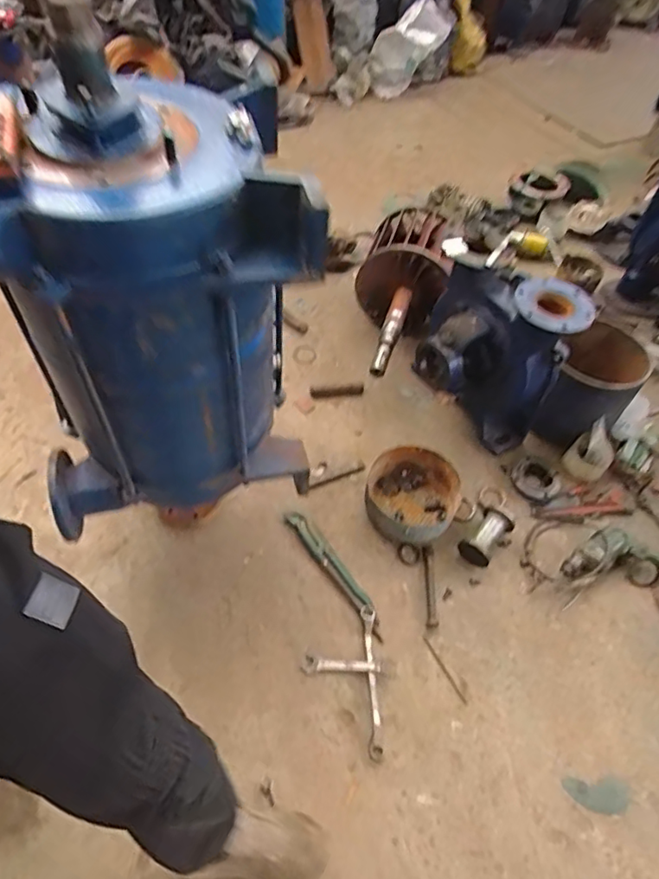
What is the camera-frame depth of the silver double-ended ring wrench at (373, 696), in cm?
126.5
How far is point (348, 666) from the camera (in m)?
1.272
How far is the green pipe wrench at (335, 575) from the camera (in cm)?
140.9
